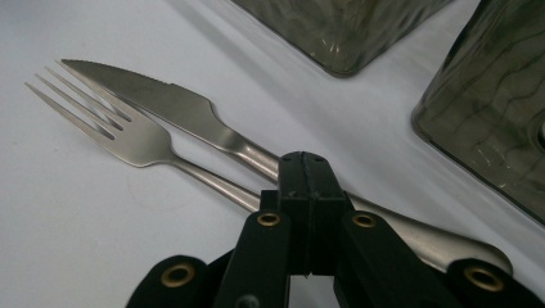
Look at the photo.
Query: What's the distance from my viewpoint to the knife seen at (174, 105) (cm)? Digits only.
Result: 13.7
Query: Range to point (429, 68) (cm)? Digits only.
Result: 14.3
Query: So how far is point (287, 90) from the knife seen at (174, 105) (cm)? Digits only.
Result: 5.7
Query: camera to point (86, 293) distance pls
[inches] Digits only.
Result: 4.1
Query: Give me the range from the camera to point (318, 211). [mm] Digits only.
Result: 72
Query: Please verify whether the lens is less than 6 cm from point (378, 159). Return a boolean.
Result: false
